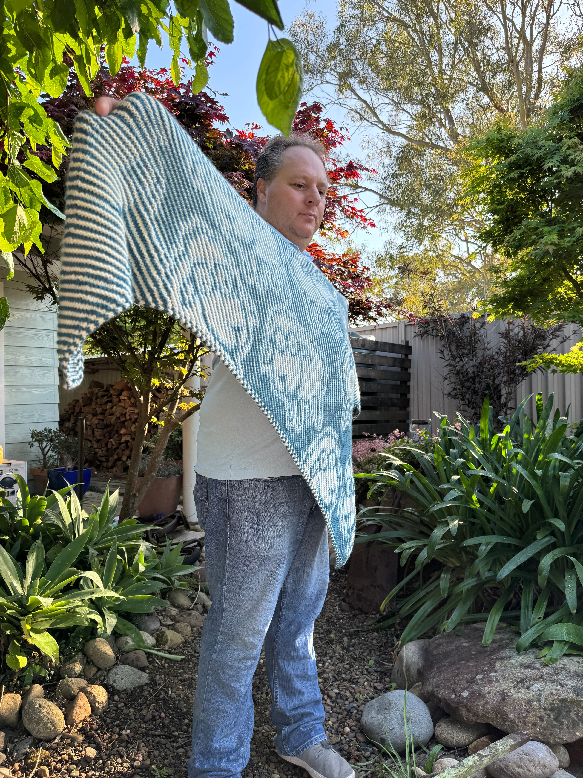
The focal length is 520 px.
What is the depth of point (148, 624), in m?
2.29
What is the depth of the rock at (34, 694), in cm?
170.0
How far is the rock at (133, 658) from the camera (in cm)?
200.4
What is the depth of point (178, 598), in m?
2.54
